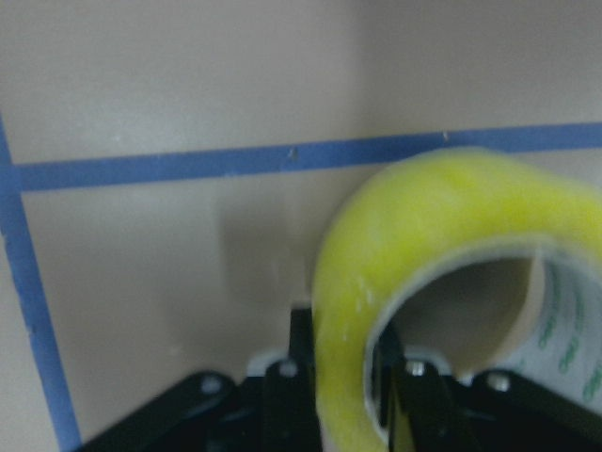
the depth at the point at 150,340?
Roughly 0.175 m from the viewpoint.
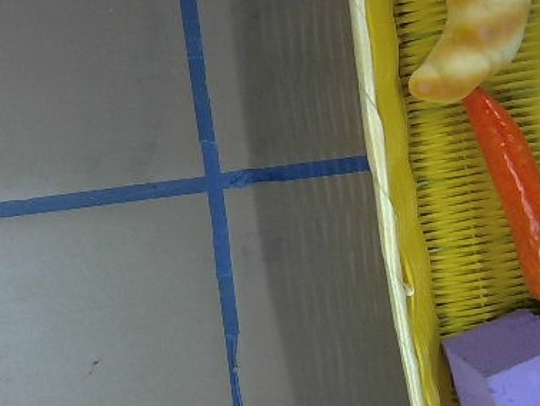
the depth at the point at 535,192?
Roughly 0.397 m from the viewpoint.
